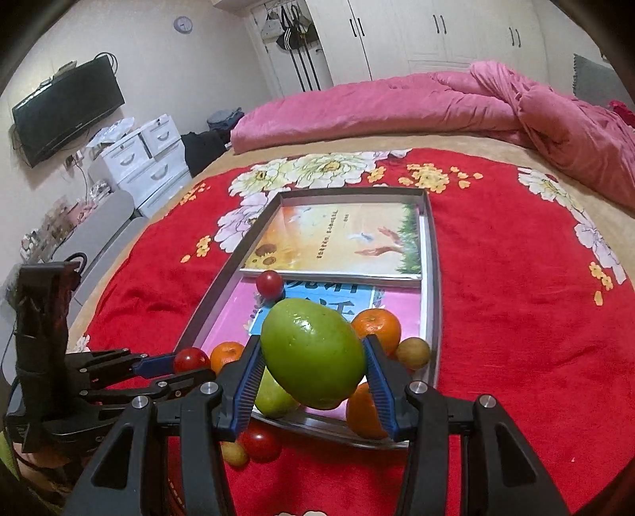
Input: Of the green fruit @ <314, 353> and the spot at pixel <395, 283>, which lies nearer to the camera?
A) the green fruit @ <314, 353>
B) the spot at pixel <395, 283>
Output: A
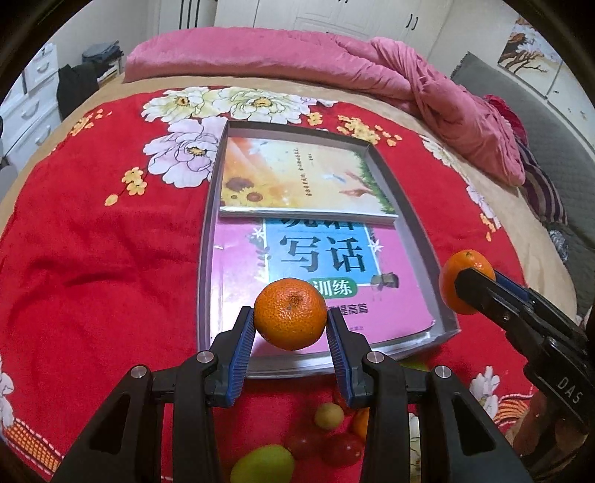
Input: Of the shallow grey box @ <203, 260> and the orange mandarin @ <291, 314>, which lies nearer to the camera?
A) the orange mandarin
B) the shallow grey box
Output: A
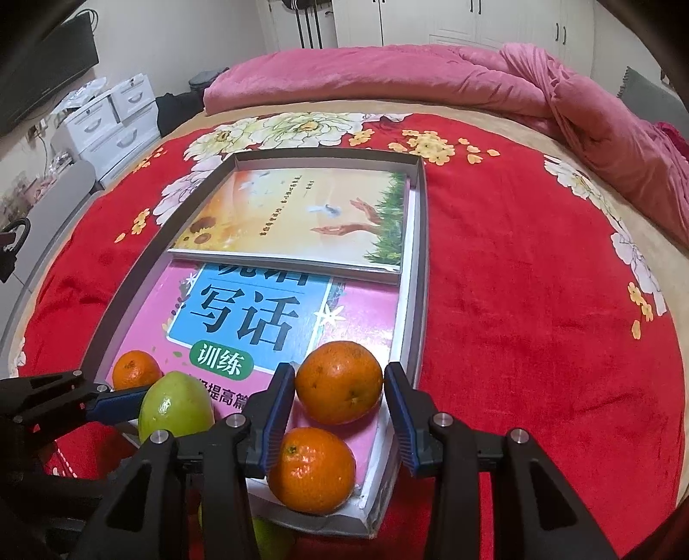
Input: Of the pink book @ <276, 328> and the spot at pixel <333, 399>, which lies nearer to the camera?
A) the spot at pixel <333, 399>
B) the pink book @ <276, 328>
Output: A
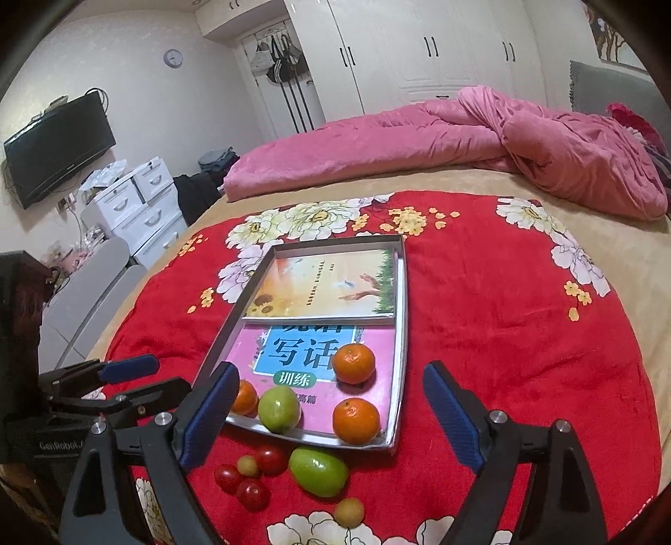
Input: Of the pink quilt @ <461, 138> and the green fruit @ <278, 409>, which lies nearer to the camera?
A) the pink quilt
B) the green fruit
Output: B
